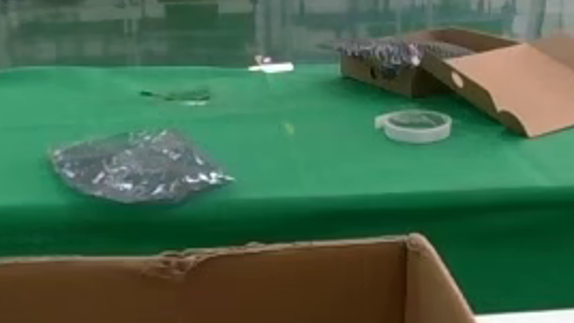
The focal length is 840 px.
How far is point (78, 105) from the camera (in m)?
1.215
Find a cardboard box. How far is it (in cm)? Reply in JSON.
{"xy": [549, 84], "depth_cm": 116.9}
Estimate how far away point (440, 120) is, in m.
1.095
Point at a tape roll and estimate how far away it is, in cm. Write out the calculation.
Location: (412, 125)
Edges: (375, 126), (450, 126)
Span in the image = 450 - 375 = 75 px
Actual span ≈ 9.8 cm
Depth = focal length * actual span / span in the image = 840 * 9.8 / 75 = 109.8 cm
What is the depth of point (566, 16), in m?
5.127
